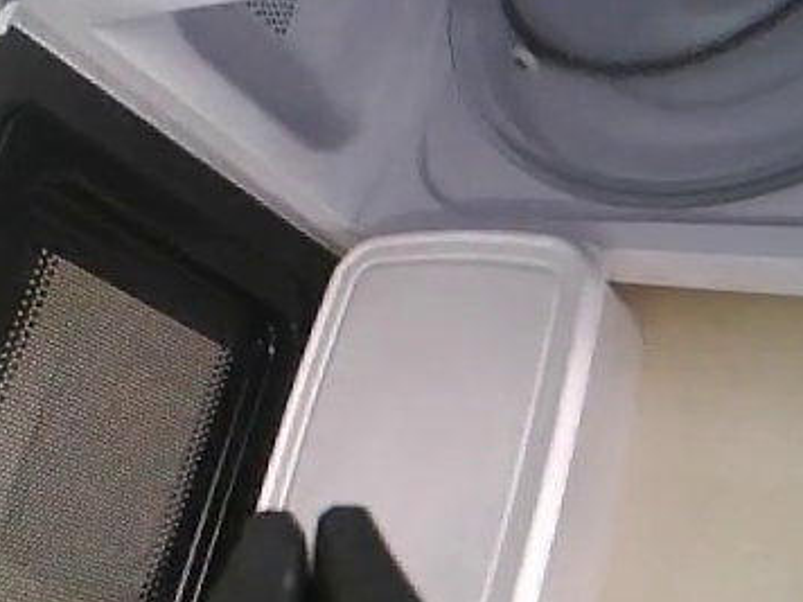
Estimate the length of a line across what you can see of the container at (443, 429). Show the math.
Actual size ≈ 14.5 cm
Edges: (286, 406), (612, 497)
Size in pixels = √((612 − 286)² + (497 − 406)²) = 338 px
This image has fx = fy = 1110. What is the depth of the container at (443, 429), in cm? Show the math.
Depth = focal length × actual size / size in pixels = 1110 × 14.5 / 338 = 47.6 cm
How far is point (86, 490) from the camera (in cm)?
45.4
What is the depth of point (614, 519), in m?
0.443
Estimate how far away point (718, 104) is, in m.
0.426
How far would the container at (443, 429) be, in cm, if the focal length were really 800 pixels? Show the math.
Depth = focal length × actual size / size in pixels = 800 × 14.5 / 338 = 34.3 cm
